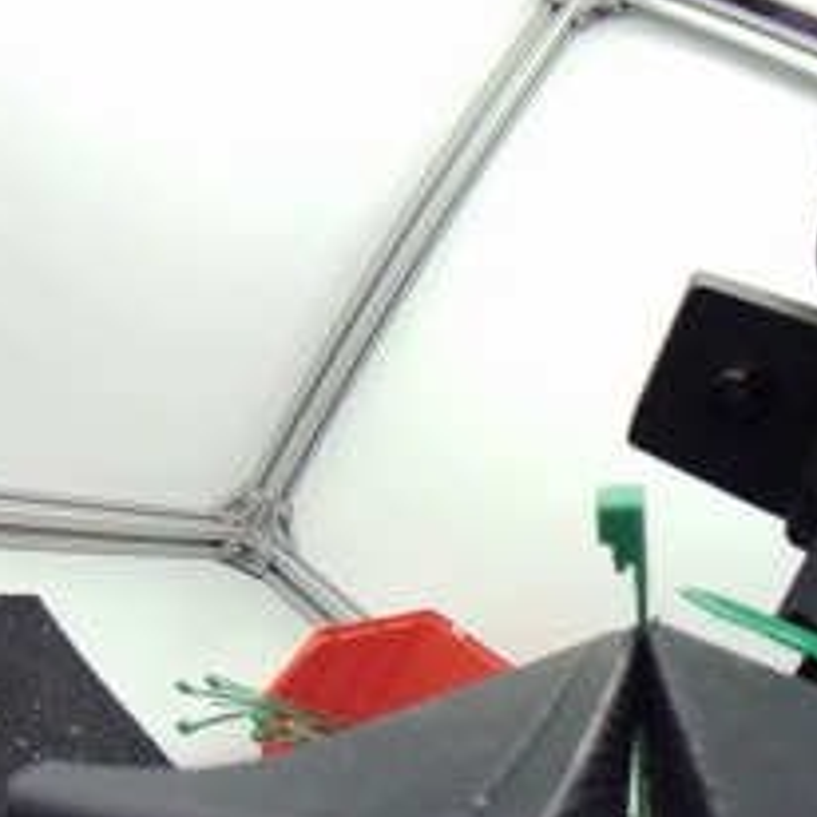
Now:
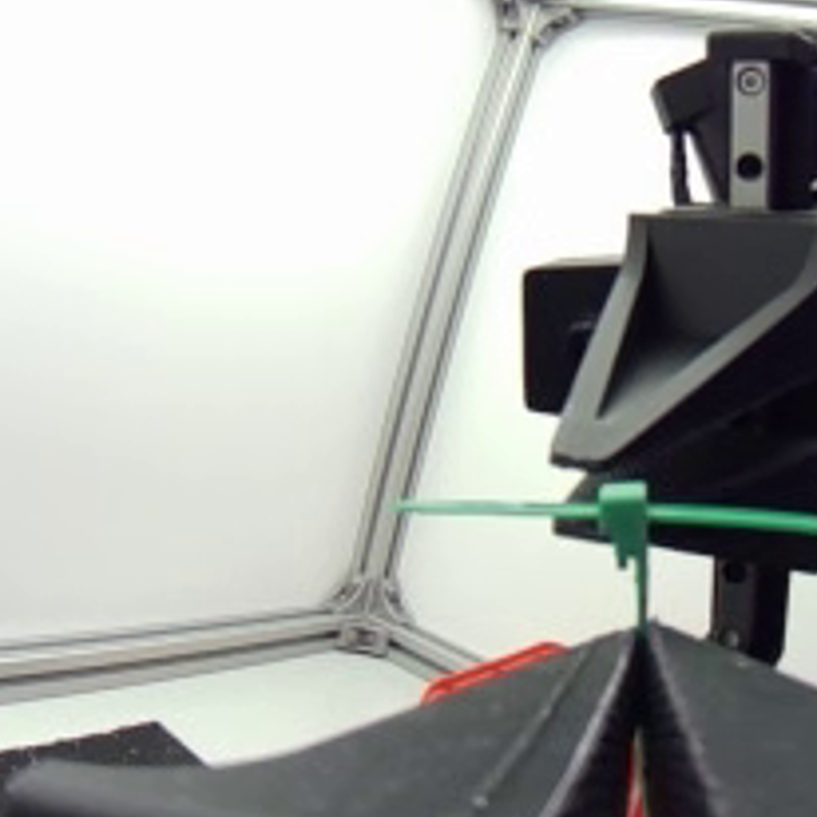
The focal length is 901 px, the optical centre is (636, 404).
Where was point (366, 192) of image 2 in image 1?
[371, 122]
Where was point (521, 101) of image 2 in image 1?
[543, 73]
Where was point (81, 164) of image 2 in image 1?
[110, 18]
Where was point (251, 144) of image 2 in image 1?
[278, 45]
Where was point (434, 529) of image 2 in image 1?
[340, 470]
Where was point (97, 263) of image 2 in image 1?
[95, 122]
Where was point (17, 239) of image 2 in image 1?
[26, 76]
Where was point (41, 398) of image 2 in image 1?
[3, 242]
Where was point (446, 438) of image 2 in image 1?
[372, 388]
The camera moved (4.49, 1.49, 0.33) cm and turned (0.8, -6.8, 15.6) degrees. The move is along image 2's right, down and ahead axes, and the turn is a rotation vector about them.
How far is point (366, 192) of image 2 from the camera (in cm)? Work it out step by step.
Same point in image 1: (371, 122)
Lens distortion: too large to triangulate
Depth by eye ≈ 86.0 cm
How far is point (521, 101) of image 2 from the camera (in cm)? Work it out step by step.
Same point in image 1: (543, 73)
Lens distortion: too large to triangulate
Depth by eye ≈ 97.4 cm
